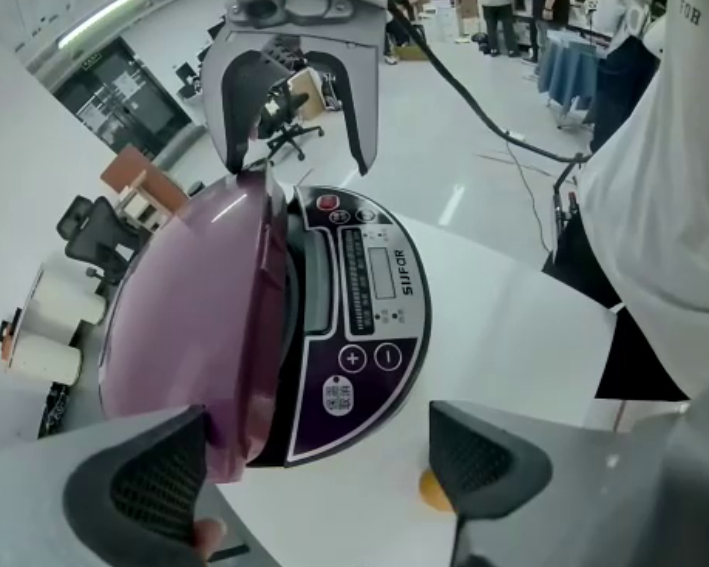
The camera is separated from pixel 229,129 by 14 cm.
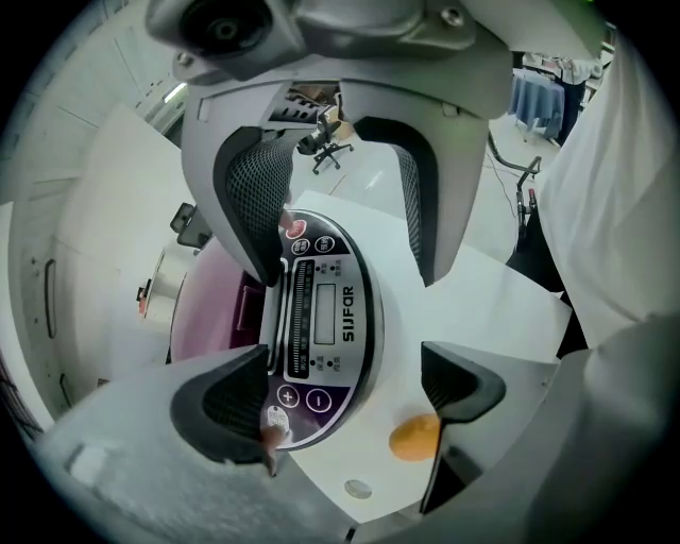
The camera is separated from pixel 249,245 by 10 cm.
